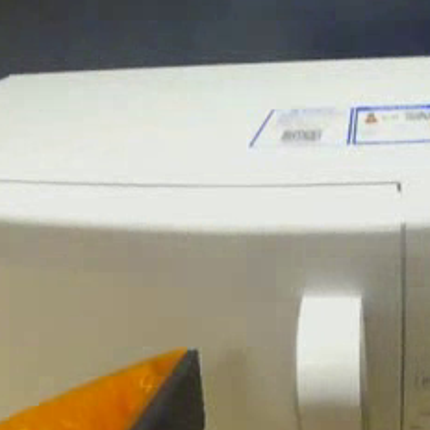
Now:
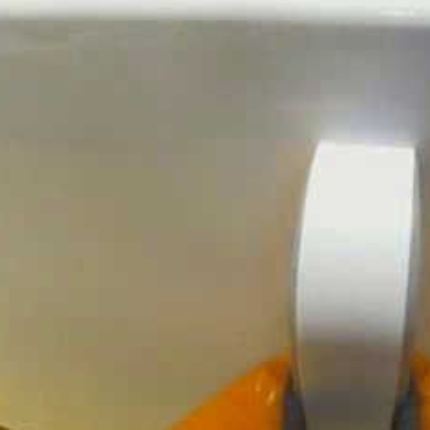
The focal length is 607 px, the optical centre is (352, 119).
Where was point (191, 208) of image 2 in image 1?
[240, 331]
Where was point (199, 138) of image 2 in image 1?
[244, 290]
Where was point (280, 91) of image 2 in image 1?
[292, 263]
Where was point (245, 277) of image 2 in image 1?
[275, 371]
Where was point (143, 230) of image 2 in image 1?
[207, 346]
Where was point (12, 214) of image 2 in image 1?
[111, 339]
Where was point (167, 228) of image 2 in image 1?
[224, 344]
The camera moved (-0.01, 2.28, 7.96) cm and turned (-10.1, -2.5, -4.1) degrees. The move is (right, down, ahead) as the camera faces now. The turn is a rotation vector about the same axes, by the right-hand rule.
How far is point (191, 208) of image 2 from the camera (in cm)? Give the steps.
In image 1: (240, 331)
Lens distortion: too large to triangulate
Estimated depth: about 12.3 cm
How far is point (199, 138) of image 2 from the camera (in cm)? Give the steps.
In image 1: (244, 290)
Lens distortion: too large to triangulate
Estimated depth: about 11.4 cm
